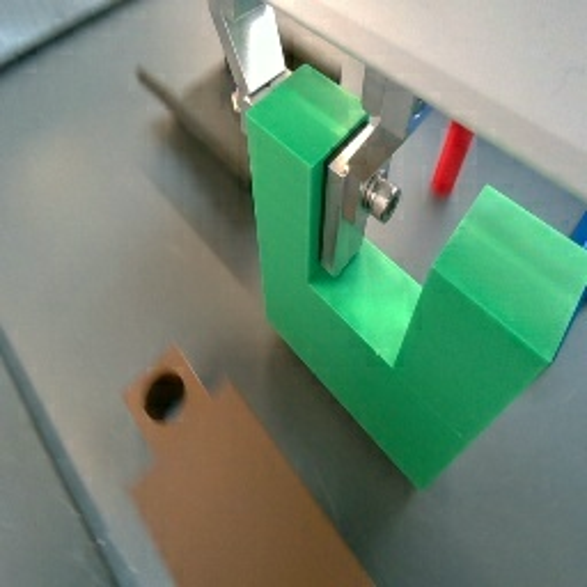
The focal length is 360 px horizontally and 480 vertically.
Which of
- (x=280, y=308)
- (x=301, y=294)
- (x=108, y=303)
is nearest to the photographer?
(x=301, y=294)

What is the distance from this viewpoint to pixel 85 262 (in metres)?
0.23

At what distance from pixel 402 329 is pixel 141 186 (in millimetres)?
206

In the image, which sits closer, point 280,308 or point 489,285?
point 489,285

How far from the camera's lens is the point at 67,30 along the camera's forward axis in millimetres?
349

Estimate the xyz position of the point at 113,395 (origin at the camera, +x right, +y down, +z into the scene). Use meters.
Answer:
(-0.095, 0.042, 0.195)

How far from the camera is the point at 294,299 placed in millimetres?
162

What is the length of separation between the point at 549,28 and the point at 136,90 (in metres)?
0.32

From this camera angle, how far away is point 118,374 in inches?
7.86

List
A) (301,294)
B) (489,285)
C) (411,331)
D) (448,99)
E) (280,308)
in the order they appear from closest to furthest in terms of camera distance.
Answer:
(448,99), (489,285), (411,331), (301,294), (280,308)

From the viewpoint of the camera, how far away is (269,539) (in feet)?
0.25

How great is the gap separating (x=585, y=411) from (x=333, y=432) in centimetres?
13.4

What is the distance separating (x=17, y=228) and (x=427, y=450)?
276 mm

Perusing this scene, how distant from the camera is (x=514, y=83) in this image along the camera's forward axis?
60 millimetres

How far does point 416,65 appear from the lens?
72mm

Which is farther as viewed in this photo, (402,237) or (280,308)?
(402,237)

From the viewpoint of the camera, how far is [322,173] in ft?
0.38

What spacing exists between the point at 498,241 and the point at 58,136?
0.32 meters

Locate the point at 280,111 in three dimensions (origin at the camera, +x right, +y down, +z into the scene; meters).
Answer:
(-0.002, -0.047, 0.122)

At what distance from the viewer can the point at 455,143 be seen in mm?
224

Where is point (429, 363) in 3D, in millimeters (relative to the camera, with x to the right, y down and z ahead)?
(46, 17, 114)

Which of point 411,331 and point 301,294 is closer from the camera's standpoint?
point 411,331
